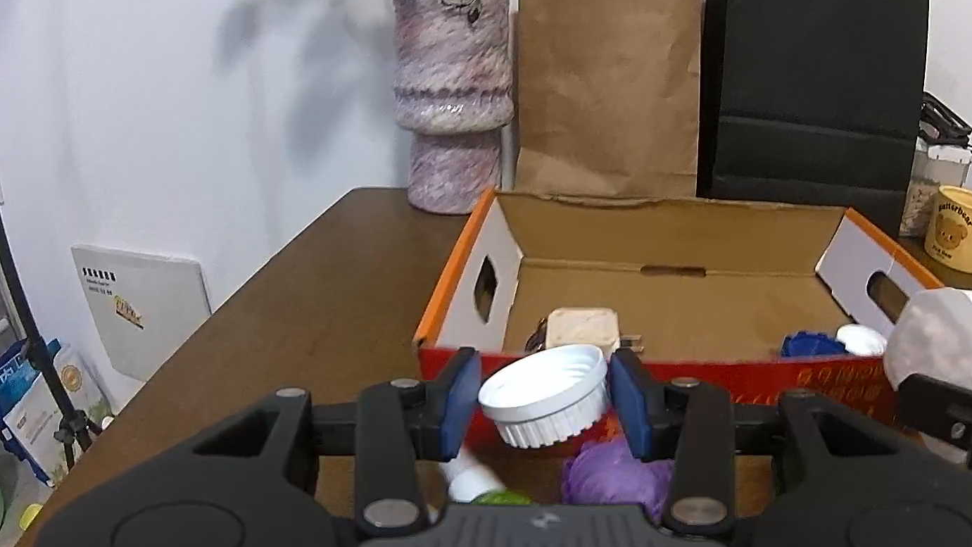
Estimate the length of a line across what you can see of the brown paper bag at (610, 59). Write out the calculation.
True size ~ 20.3 cm
Endpoints: (517, 57), (699, 62)
Size in the image = sqrt((699 - 517)**2 + (62 - 57)**2) = 182 px
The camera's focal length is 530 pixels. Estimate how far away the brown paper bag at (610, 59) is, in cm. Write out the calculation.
Distance from the camera = focal length * true size / size in the image = 530 * 20.3 / 182 = 59.1 cm
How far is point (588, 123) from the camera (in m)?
0.569
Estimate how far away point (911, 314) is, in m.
0.157
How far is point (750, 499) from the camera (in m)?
0.223
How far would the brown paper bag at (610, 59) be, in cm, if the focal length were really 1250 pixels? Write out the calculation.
Distance from the camera = focal length * true size / size in the image = 1250 * 20.3 / 182 = 139.4 cm
